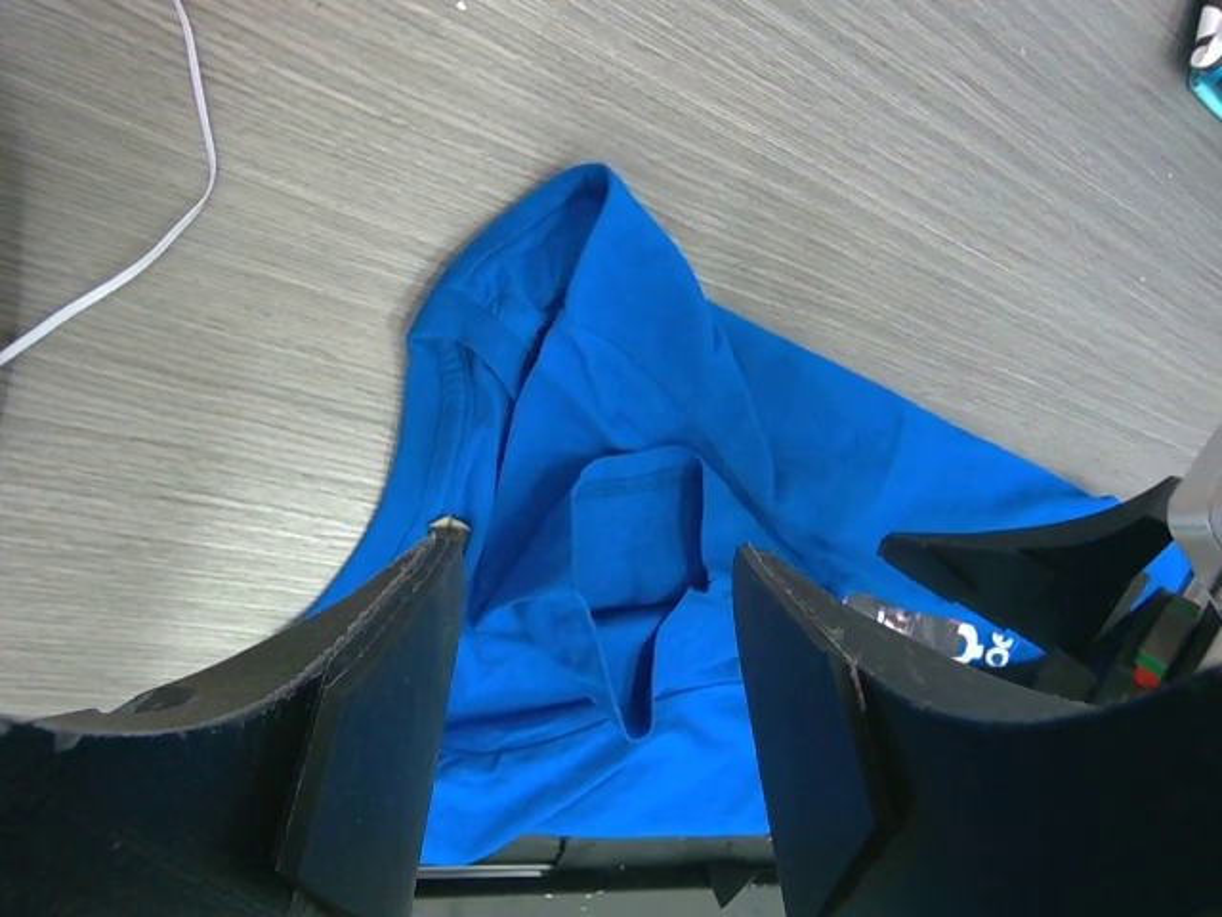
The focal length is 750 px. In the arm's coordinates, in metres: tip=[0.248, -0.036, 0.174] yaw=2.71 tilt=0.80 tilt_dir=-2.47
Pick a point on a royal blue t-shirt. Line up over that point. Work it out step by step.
Royal blue t-shirt: at (617, 430)
Where the gripper would land: (426, 443)
Gap right in the picture ≈ 0.079 m
Gap up in the picture ≈ 0.001 m
Picture right, in the arm's axes = (cos(yaw), sin(yaw)) = (cos(2.71), sin(2.71)) = (-0.908, 0.418)
Picture up, in the arm's axes = (-sin(yaw), cos(yaw)) = (-0.418, -0.908)
Move = gap right · picture right + gap up · picture up = 0.079 · (-0.908, 0.418) + 0.001 · (-0.418, -0.908) = (-0.072, 0.032) m
New position = tip + move = (0.248, -0.036) + (-0.072, 0.032) = (0.176, -0.004) m
Distance to move = √((-0.072)² + 0.032²) = 0.079 m
Lined up before moving (within 0.02 m)? 0.079 ≥ 0.02, so no
